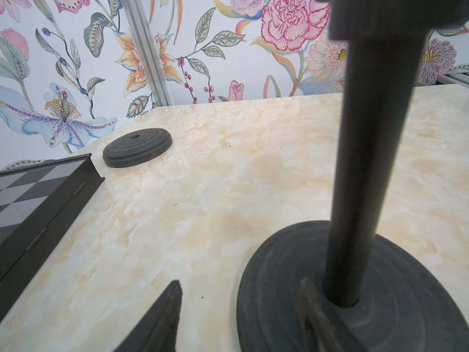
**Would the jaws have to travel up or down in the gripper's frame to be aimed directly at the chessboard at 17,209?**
Down.

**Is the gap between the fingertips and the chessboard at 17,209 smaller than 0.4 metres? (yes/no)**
Yes.

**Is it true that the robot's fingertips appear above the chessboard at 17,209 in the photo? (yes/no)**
No.

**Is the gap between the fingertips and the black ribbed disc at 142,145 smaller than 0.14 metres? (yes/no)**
No.

